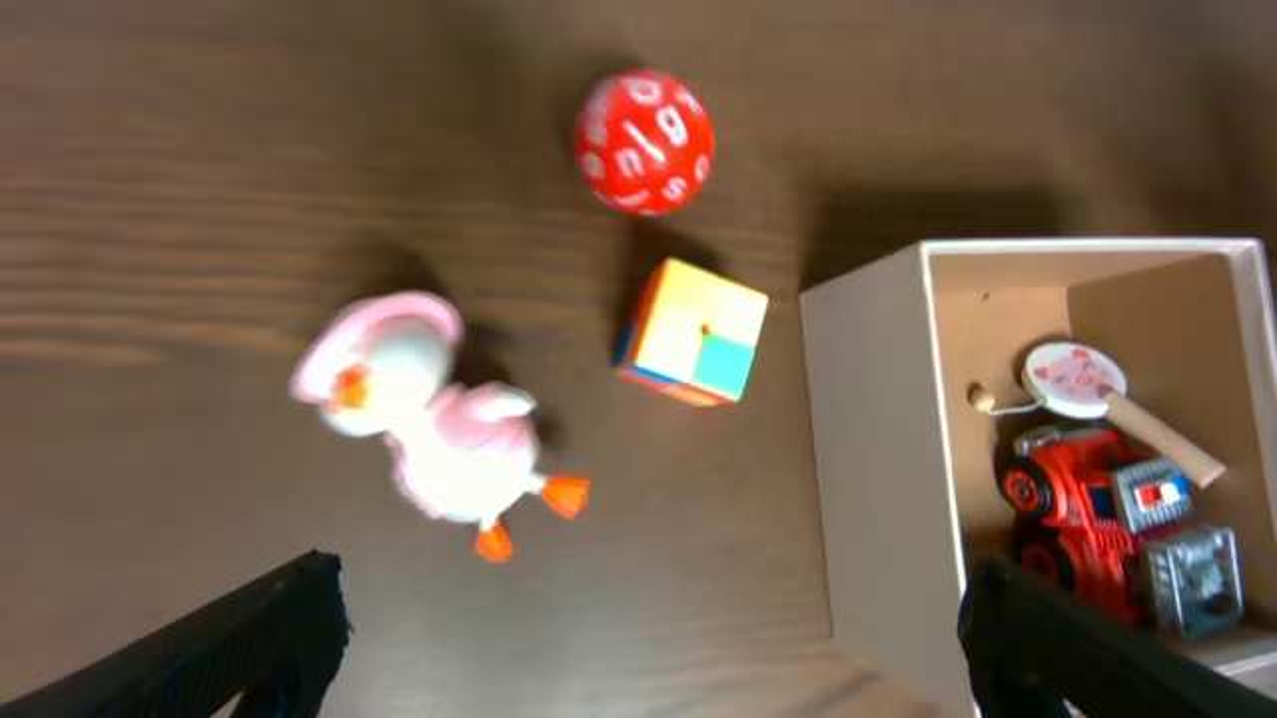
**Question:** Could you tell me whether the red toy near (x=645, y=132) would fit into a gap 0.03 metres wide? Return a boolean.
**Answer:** false

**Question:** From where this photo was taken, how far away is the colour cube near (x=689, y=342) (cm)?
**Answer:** 27.5 centimetres

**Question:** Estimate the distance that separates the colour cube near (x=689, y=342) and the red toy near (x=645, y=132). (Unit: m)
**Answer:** 0.088 metres

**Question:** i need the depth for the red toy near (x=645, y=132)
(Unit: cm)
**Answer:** 26.7 centimetres

